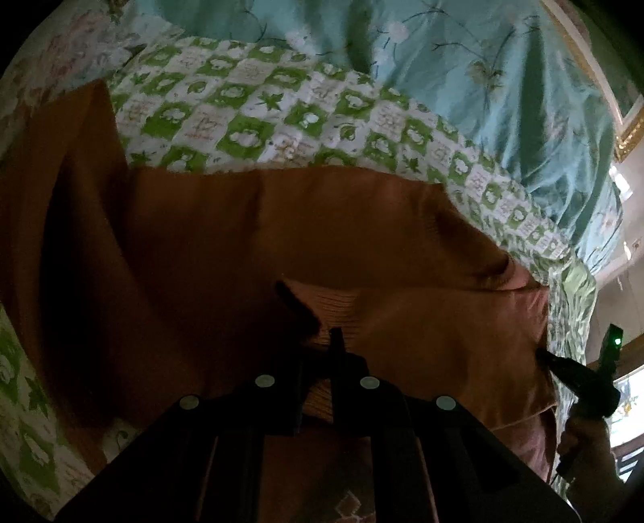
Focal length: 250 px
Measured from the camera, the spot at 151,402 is 0.092m away.
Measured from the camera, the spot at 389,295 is 0.173m away.
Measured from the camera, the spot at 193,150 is 0.162m away.
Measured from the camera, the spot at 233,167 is 0.170m away.
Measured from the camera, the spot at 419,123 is 0.237m away.
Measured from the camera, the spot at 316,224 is 0.173m away.
